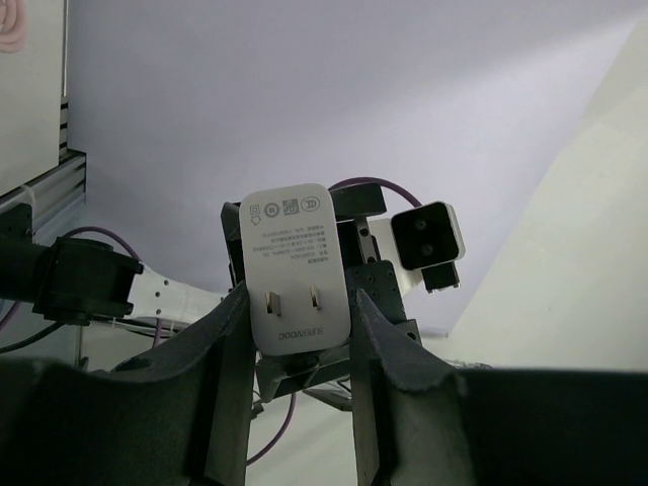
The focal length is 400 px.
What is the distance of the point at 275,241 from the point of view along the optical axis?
13.0 centimetres

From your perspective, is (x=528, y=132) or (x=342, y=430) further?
(x=342, y=430)

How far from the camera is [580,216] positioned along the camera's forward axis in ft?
3.013

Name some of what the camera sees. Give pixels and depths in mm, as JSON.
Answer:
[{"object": "white charger", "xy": [292, 258], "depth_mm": 129}]

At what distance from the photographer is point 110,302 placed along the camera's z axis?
1.356 feet

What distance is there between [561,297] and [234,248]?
106.0cm

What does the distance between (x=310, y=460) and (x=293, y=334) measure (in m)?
1.209

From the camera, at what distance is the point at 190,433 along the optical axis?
0.217ft

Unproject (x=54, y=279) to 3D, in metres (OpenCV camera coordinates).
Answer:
(-0.266, 0.034, 0.389)

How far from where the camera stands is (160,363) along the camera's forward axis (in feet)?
0.244

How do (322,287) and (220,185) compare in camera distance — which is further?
(220,185)

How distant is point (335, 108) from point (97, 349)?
0.755 meters

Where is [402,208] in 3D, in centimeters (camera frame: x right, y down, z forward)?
(16.0, -7.5, 79.7)

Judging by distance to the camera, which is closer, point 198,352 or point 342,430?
point 198,352

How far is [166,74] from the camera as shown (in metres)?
0.612

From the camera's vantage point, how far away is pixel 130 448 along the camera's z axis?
5.2 cm

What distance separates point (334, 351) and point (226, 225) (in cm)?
8.7

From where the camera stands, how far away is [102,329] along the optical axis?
881mm
